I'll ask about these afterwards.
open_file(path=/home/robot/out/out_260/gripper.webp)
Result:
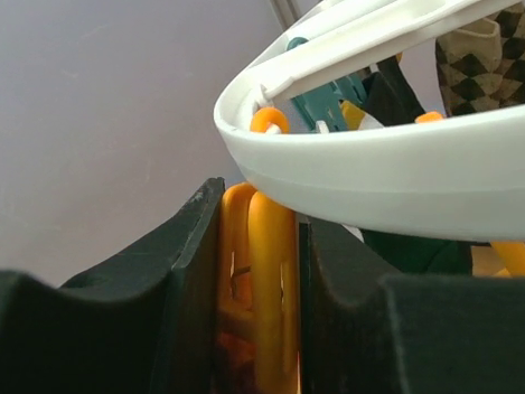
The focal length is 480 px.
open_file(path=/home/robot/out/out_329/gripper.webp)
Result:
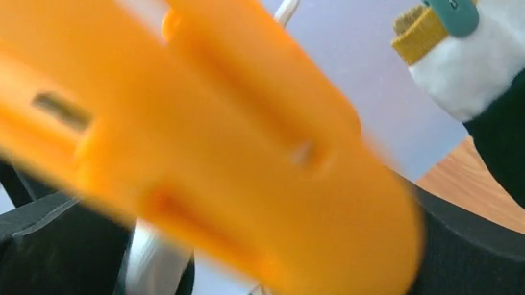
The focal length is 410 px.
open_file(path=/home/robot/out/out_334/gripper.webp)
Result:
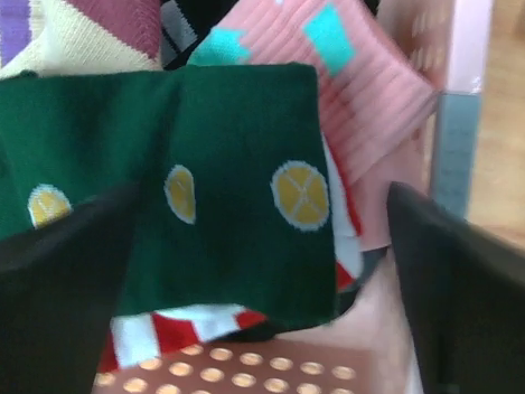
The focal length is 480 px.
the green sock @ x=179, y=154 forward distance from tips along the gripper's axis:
0.8 centimeters
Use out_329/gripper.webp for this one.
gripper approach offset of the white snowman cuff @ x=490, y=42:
6.7 centimeters
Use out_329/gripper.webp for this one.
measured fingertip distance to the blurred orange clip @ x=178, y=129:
8.8 centimeters
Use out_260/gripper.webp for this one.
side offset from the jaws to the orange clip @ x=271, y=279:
right: 0.4 centimeters
